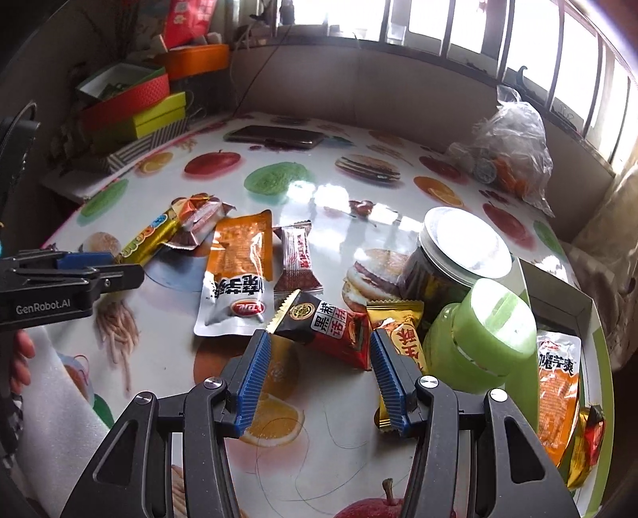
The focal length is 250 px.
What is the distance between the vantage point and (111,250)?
0.183 meters

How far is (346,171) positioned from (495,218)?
0.225 meters

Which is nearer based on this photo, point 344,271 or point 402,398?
point 402,398

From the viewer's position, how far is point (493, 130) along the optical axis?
0.294m

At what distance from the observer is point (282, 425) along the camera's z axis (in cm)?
11.3

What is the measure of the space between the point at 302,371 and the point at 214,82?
2.320 feet

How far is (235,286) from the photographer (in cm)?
16.1

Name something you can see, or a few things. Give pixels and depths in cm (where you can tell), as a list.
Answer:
- clear jar (459, 255)
- yellow packet (403, 335): 13.3 cm
- black-red packet (331, 329): 13.1 cm
- red-brown candy (299, 259): 17.0 cm
- green lidded bottle (487, 331): 8.7 cm
- orange pouch (239, 271): 17.0 cm

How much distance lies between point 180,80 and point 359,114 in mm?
431

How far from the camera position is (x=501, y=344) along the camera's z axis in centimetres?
8.3

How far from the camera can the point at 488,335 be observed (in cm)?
8.7

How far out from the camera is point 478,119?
0.375 metres

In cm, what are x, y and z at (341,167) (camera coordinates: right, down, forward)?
(3.3, -14.2, 31.2)

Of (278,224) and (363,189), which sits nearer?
(278,224)

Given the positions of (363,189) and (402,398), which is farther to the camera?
(363,189)

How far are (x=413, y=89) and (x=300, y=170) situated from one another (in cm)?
36.7

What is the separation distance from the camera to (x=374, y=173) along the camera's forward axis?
30.9 centimetres

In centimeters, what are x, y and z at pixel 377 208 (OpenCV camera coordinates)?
(6.4, -6.7, 25.1)
